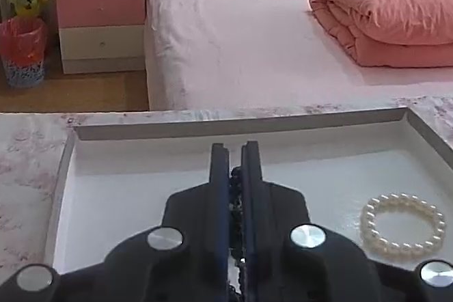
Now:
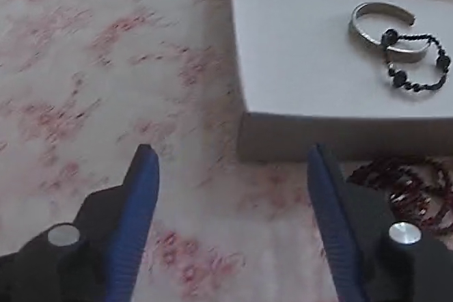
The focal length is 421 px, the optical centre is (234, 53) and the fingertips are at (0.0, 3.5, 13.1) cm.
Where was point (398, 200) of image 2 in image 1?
out of view
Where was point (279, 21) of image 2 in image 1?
[115, 216]
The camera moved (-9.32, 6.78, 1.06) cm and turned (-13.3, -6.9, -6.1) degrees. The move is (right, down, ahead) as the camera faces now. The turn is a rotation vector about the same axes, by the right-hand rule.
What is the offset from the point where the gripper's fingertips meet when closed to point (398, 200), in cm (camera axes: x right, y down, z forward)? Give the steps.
Same point in image 1: out of view, so can't triangulate
Depth by eye ≈ 18.4 cm
Right of the camera ≈ 8.0 cm
Down from the camera ≈ 7.1 cm
Offset = (right, down, depth) - fingertips = (8.0, 7.1, 18.4) - (0.0, 3.5, 13.1) = (8.0, 3.6, 5.3) cm
Would closing now pinch that exact spot? no
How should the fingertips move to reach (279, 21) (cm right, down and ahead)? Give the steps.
Same point in image 1: (115, 216)
Lens distortion: too large to triangulate
Depth by eye ≈ 30.0 cm
Right of the camera = (x - centre x) × depth / focal length = (279 - 234) × 30.0 / 421 = 3.2 cm
Down from the camera = (y - centre y) × depth / focal length = (21 - 53) × 30.0 / 421 = -2.3 cm
Offset = (right, down, depth) - fingertips = (3.2, -2.3, 30.0) - (0.0, 3.5, 13.1) = (3.2, -5.8, 16.9) cm
Would closing now pinch that exact spot? no
